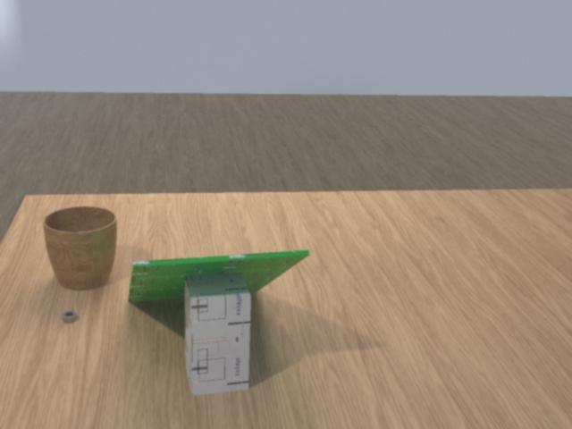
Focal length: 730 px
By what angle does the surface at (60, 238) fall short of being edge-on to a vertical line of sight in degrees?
1

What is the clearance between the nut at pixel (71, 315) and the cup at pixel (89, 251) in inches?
2.0

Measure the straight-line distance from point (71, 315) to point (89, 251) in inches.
2.7

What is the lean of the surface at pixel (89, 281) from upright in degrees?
17

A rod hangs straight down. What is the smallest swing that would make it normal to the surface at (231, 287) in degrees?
0

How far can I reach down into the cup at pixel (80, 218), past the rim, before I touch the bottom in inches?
2.8

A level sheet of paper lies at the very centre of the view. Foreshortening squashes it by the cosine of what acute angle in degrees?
68

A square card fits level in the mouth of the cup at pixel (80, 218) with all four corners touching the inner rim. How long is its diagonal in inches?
2.8

